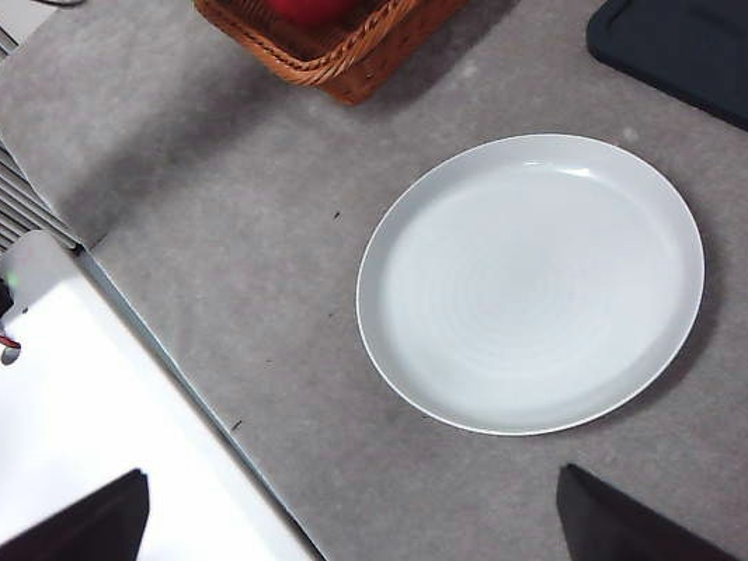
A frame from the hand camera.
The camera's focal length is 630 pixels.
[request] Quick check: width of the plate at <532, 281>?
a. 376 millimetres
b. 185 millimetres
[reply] b
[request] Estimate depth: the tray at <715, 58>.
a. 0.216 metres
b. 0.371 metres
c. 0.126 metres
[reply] b
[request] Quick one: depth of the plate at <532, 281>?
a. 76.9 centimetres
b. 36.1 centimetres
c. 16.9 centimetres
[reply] b
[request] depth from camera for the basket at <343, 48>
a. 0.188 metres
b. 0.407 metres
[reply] b
